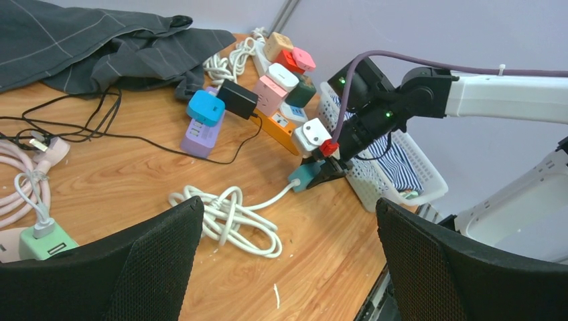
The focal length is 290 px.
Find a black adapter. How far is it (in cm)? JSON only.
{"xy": [239, 98], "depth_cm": 52.7}
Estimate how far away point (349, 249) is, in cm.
54.4
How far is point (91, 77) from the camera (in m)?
0.41
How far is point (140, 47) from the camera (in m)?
0.49
